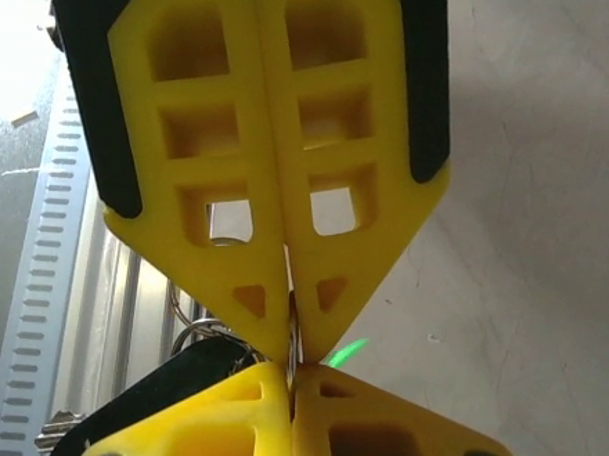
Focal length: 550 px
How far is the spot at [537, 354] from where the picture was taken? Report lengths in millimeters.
Roughly 395 millimeters.

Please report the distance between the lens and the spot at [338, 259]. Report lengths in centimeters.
Roughly 8.0 centimeters.

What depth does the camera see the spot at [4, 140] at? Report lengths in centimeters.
About 41.2 centimeters.

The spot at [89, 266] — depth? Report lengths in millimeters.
Close to 392 millimeters.

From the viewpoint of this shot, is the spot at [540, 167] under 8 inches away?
No.

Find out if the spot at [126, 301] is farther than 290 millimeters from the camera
Yes.

